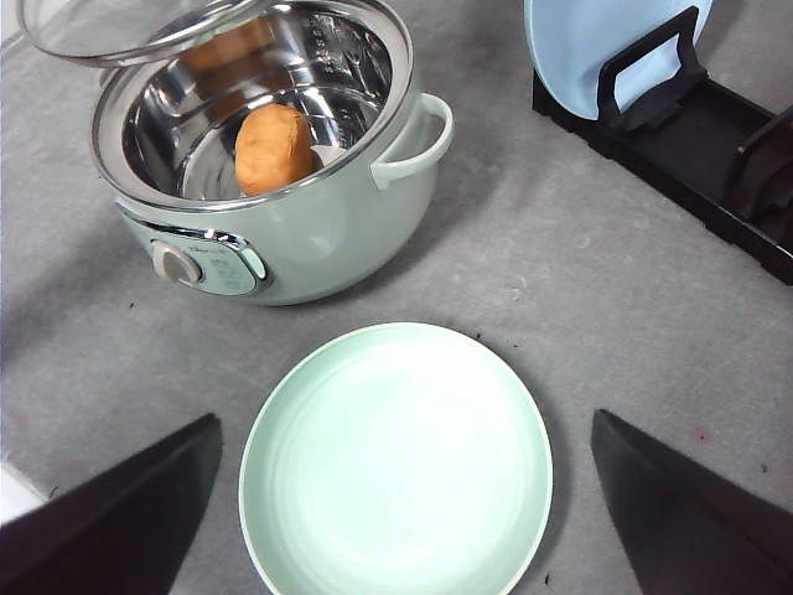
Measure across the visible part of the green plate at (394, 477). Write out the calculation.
True size: about 19.7 cm
Edge pixels: (243, 459), (550, 459)
Apparent size = 550 - 243 = 307 px
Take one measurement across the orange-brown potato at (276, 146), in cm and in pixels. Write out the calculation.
True size: about 5.9 cm
Edge pixels: (237, 156), (310, 138)
Apparent size = sqrt((310 - 237)^2 + (156 - 138)^2) = 75 px
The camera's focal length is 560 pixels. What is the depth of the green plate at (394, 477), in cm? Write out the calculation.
Distance = focal length * true size / apparent size = 560 * 19.7 / 307 = 35.9 cm
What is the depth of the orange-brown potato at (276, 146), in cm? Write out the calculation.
Distance = focal length * true size / apparent size = 560 * 5.9 / 75 = 44.1 cm
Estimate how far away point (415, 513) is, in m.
0.355
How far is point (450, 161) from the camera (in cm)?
51.2
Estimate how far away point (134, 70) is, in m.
0.428
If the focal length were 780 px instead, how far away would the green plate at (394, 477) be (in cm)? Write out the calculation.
Distance = focal length * true size / apparent size = 780 * 19.7 / 307 = 50.1 cm
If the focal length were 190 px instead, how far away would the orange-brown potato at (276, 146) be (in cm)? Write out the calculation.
Distance = focal length * true size / apparent size = 190 * 5.9 / 75 = 14.9 cm
